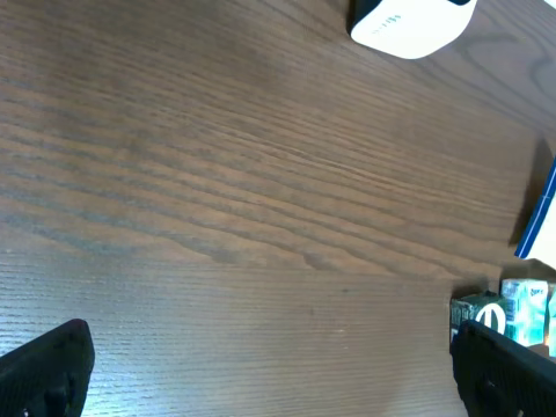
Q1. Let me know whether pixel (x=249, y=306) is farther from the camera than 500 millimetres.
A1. no

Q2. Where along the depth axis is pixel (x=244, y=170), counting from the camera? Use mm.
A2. 284 millimetres

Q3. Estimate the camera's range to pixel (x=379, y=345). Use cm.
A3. 35.7 centimetres

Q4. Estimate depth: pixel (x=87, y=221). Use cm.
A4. 23.3 centimetres

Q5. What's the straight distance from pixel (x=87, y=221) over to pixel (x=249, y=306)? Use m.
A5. 0.132 metres

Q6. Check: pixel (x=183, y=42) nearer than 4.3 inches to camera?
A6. no

